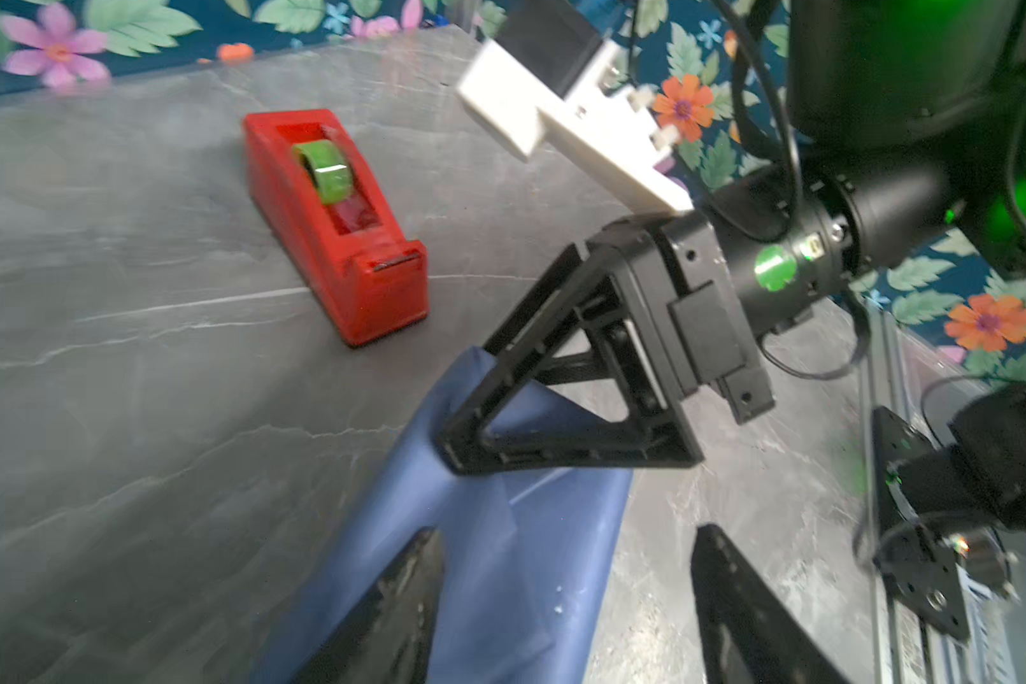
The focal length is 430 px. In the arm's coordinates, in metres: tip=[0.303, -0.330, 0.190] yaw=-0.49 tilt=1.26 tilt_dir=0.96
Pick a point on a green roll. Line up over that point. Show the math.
Green roll: pixel (323, 172)
Going straight down, the gripper lands at: (516, 597)
Error right in the picture ≈ -0.132 m
Error up in the picture ≈ 0.218 m
Picture right, in the arm's axes = (cos(yaw), sin(yaw)) = (cos(-0.49), sin(-0.49)) = (0.882, -0.471)
Picture up, in the arm's axes = (-sin(yaw), cos(yaw)) = (0.471, 0.882)
Move = error right × picture right + error up × picture up = -0.132 × (0.882, -0.471) + 0.218 × (0.471, 0.882) = (-0.014, 0.254) m
Goal = tip + move = (0.303, -0.330) + (-0.014, 0.254) = (0.289, -0.076) m
Length of the move = √((-0.014)² + 0.254²) = 0.254 m
Lined up to begin with (within 0.02 m)? 0.254 ≥ 0.02, so no
